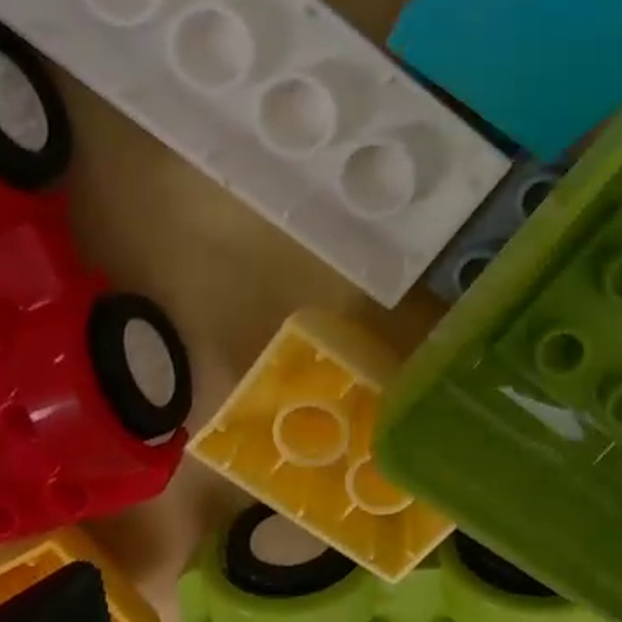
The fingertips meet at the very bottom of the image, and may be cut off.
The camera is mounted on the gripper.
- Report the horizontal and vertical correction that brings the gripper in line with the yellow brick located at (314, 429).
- Left 13 millimeters and up 8 millimeters.
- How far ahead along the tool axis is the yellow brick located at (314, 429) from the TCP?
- 31 millimeters.
